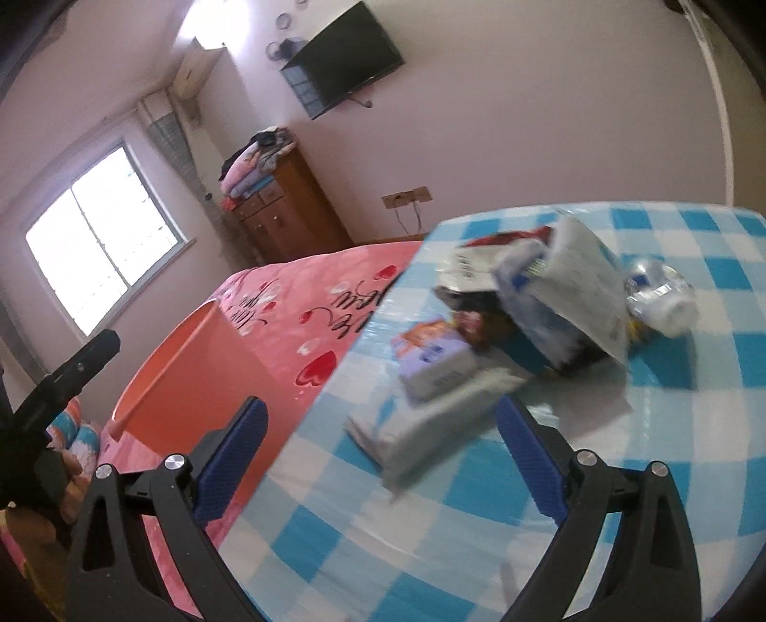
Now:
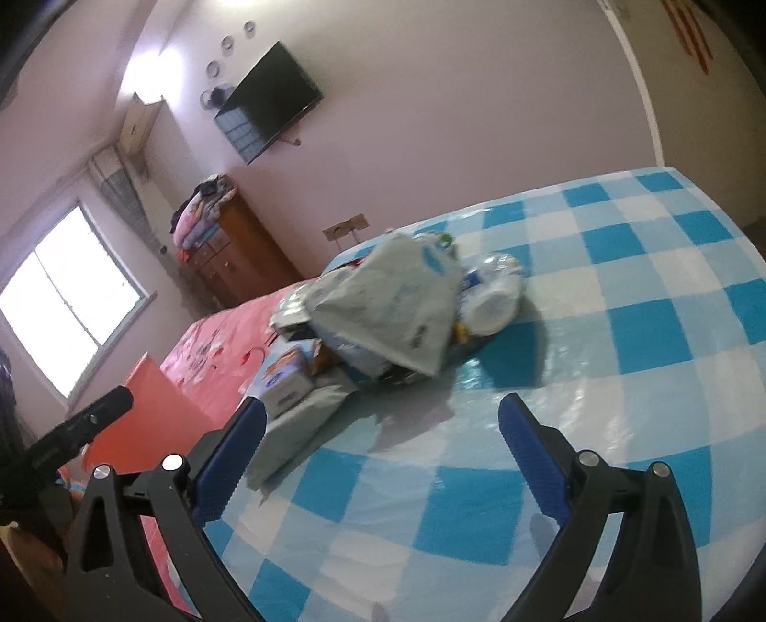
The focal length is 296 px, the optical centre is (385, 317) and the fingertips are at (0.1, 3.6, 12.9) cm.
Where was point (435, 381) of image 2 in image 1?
[614, 375]
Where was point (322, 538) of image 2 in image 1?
[490, 544]
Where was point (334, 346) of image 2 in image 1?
[526, 325]
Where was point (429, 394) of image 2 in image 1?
[603, 388]
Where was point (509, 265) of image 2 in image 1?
[675, 275]
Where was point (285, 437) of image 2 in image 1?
[442, 424]
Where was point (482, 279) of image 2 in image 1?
[651, 282]
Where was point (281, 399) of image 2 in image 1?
[439, 378]
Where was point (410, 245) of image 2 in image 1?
[587, 231]
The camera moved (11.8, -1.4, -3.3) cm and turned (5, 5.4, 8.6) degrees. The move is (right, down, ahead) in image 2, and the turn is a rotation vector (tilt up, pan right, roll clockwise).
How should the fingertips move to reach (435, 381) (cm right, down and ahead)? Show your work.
Match in image 1: (614, 375)
Lens distortion: too large to triangulate
Depth by eye ≈ 21.8 cm
Right of the camera = (x - centre x) * depth / focal length = (435 - 385) * 21.8 / 296 = 3.7 cm
Down from the camera = (y - centre y) * depth / focal length = (381 - 317) * 21.8 / 296 = 4.7 cm
From the fingertips = (right, down, depth) - fingertips = (3.7, 4.7, 21.8) - (0.1, 3.6, 12.9) = (3.6, 1.1, 8.9) cm
Would closing now pinch that exact spot? no
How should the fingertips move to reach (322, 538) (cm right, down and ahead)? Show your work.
Match in image 1: (490, 544)
Lens distortion: too large to triangulate
Depth by eye ≈ 16.1 cm
Right of the camera ≈ -4.4 cm
Down from the camera ≈ 15.5 cm
From the fingertips = (right, down, depth) - fingertips = (-4.4, 15.5, 16.1) - (0.1, 3.6, 12.9) = (-4.5, 11.9, 3.2) cm
Would closing now pinch that exact spot? no
